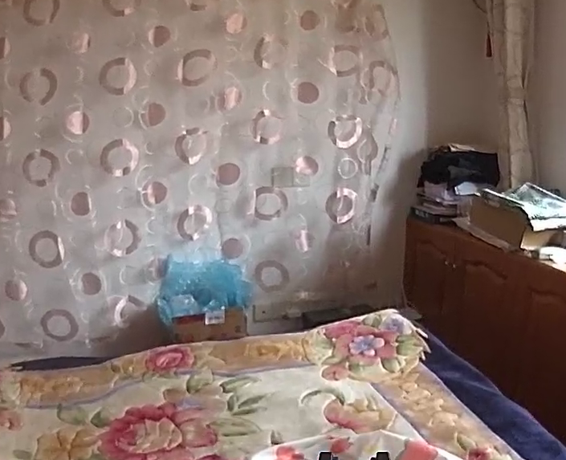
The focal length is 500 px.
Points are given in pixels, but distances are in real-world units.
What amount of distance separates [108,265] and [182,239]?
12.77 inches

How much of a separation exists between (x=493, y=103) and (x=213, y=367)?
1.742m

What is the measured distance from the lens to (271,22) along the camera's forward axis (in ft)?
6.362

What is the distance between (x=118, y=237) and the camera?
1.928 metres

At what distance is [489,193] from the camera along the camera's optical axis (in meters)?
1.764

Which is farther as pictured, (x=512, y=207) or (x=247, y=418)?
(x=512, y=207)

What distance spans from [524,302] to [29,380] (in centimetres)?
162.2

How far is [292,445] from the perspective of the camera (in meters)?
0.933

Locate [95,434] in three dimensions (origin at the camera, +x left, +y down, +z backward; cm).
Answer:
(44.1, 43.7, -99.9)

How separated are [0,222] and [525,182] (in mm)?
2188

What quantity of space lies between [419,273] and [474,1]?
143.7 cm

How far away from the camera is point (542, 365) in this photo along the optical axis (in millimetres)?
1500

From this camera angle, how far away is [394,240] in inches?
90.71

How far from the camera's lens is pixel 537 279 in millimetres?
1543

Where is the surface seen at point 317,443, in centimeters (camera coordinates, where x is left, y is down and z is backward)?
(-6.5, 43.5, -94.4)

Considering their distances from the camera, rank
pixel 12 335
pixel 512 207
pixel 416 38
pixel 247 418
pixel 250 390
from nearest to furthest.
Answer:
pixel 247 418
pixel 250 390
pixel 512 207
pixel 12 335
pixel 416 38

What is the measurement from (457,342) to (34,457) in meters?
1.686

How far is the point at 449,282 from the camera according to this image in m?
2.019

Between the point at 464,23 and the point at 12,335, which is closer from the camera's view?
the point at 12,335

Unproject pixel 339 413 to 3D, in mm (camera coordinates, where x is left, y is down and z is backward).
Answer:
(-126, 420, -1076)

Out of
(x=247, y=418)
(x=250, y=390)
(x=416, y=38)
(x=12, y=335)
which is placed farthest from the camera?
(x=416, y=38)

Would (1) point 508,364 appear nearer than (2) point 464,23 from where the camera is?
Yes

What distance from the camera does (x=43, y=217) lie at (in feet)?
5.913
